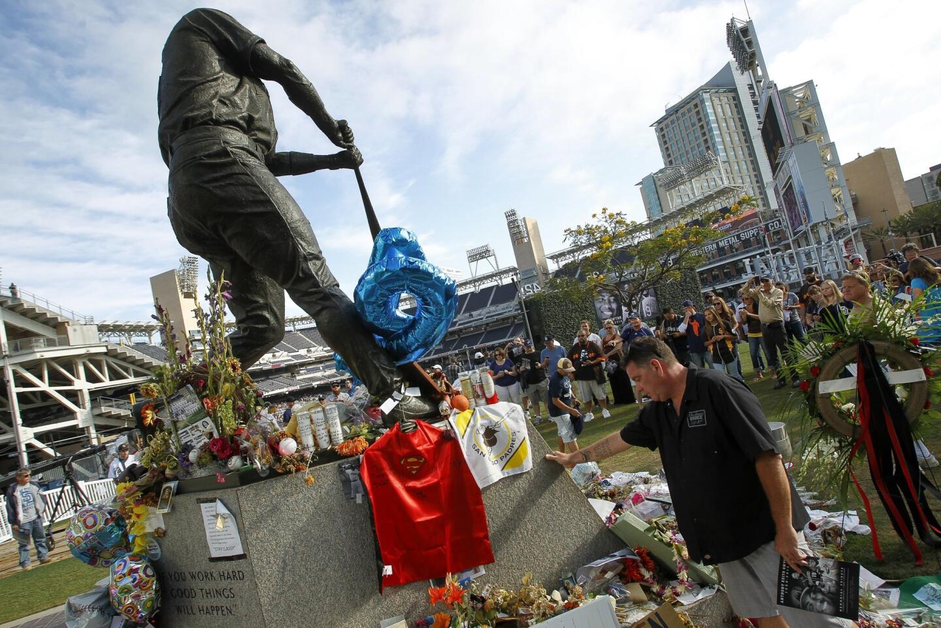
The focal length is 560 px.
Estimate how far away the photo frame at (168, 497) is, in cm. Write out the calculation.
Opposite edges: (171, 481), (162, 513)
Physical size ~ 17.2 cm
Size in pixels = sqrt((171 - 162)**2 + (513 - 481)**2) = 33 px
Distance from the camera = focal length * physical size / size in pixels = 560 * 17.2 / 33 = 291.9 cm
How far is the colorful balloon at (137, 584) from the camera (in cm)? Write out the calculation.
Opposite edges: (134, 555), (134, 622)
Physical size ~ 33.8 cm
Size in pixels = 622 - 555 = 67 px
Distance from the camera = focal length * physical size / size in pixels = 560 * 33.8 / 67 = 282.5 cm
